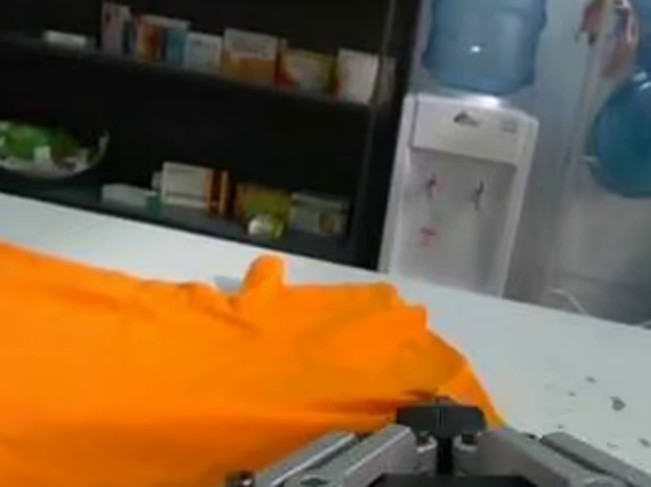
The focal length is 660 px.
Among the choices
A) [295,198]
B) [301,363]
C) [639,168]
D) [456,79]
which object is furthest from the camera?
[295,198]

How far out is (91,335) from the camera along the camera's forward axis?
396 millimetres

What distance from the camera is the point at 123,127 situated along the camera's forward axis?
202.6cm

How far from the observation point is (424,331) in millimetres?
430

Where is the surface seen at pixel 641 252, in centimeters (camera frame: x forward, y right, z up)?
(175.9, 88.8, -2.5)

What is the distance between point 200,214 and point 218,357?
1522 mm

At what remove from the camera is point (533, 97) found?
1.718m

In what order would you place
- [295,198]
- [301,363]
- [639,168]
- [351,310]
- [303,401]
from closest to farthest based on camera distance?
[303,401] → [301,363] → [351,310] → [639,168] → [295,198]

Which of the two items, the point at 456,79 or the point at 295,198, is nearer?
the point at 456,79

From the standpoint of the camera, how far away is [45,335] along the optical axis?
39.1 centimetres

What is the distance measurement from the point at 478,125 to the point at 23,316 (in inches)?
45.54

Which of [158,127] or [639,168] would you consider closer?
[639,168]

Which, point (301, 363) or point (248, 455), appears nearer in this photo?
point (248, 455)

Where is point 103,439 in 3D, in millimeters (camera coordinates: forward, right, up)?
(305, -97, -88)

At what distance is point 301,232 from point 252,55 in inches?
18.97

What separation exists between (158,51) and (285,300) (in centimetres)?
159.8

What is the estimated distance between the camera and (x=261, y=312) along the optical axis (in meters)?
0.438

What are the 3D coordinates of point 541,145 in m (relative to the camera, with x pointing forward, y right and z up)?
(1.750, 0.590, 0.266)

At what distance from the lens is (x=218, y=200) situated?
1.922 meters

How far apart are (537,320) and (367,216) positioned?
129.4 centimetres

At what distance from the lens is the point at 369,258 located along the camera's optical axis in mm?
1748

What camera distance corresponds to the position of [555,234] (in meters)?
1.803

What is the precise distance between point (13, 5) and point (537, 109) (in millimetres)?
1543
